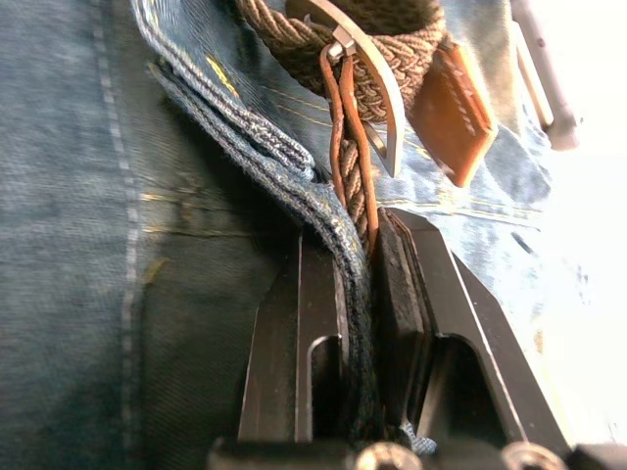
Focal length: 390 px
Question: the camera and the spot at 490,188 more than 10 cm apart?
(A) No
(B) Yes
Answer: (B)

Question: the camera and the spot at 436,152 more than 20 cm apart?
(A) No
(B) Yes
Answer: (A)

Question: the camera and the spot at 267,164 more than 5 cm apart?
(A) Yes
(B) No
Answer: (A)

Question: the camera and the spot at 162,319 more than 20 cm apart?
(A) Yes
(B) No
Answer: (B)

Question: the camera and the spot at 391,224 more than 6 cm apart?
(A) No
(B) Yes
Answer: (B)

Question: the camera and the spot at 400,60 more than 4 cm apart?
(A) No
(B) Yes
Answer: (B)

